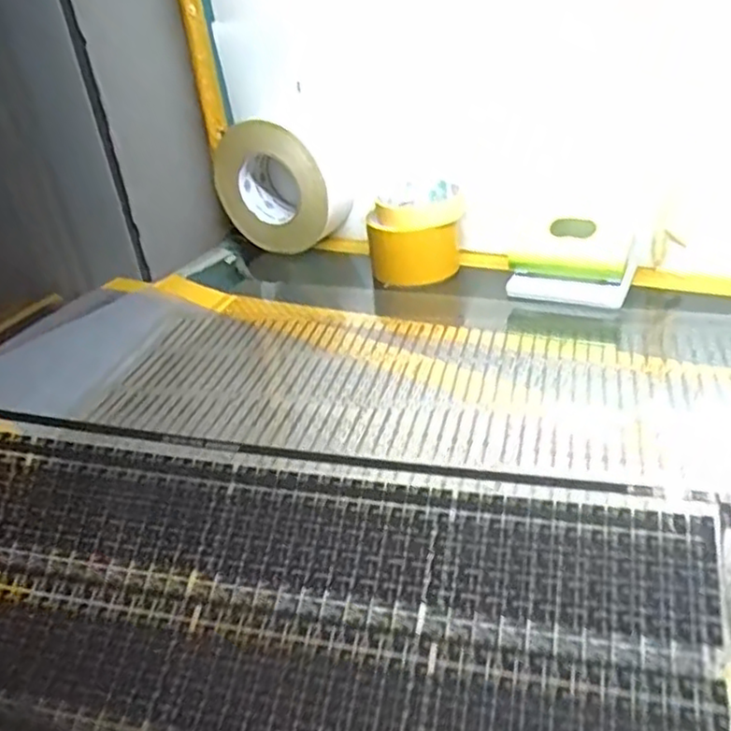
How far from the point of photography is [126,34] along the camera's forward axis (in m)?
0.874

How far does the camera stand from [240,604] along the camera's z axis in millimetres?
293

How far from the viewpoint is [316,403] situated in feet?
1.656

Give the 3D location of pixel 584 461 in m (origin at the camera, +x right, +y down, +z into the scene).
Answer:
(0.130, 0.057, 0.417)

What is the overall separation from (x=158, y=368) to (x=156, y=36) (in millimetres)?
524

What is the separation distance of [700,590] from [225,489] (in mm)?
198

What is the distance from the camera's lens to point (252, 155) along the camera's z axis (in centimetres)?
74.3

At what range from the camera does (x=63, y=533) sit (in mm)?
326

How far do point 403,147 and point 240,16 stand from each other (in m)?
0.215

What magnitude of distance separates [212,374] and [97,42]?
0.573m

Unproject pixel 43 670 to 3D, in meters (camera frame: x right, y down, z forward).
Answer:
(-0.138, 0.131, 0.300)

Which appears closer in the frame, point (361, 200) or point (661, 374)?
point (661, 374)

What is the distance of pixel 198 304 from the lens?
0.676m

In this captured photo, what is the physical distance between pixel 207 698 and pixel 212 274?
0.591 m

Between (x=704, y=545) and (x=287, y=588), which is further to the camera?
(x=287, y=588)

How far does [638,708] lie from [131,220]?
0.980 metres

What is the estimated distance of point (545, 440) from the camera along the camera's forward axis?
438 millimetres

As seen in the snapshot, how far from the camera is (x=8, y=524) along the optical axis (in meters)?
0.331

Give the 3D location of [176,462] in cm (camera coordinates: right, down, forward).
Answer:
(-8.9, 4.5, 32.8)

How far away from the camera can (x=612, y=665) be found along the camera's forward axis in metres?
0.248

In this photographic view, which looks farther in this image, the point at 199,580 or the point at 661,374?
the point at 661,374

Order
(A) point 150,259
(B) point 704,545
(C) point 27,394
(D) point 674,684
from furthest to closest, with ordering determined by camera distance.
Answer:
1. (A) point 150,259
2. (C) point 27,394
3. (B) point 704,545
4. (D) point 674,684

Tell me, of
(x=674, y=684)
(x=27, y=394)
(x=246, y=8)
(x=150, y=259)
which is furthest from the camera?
(x=150, y=259)
